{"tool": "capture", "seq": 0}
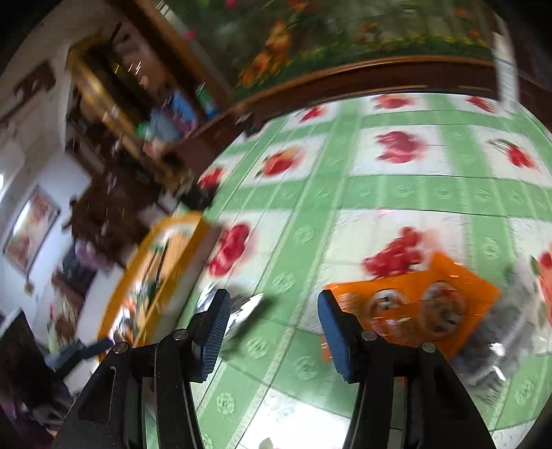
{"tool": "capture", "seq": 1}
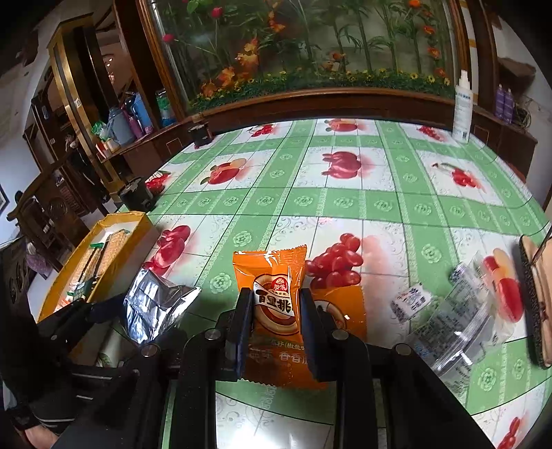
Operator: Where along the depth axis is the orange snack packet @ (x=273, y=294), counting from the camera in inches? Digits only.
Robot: 4.4
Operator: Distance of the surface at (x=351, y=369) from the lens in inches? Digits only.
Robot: 2.3
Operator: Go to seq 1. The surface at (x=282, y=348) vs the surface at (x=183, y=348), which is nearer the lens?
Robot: surface at (x=183, y=348)
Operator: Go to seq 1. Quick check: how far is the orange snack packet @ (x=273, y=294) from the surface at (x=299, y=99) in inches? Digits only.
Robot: 45.5
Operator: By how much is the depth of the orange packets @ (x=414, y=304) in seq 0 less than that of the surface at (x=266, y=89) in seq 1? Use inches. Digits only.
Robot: 34.7
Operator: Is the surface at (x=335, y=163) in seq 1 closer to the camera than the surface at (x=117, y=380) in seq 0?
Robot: No.
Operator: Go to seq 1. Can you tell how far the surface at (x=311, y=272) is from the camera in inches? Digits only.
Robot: 7.4
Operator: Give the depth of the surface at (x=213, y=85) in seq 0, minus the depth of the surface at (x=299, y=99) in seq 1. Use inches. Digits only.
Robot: 6.0
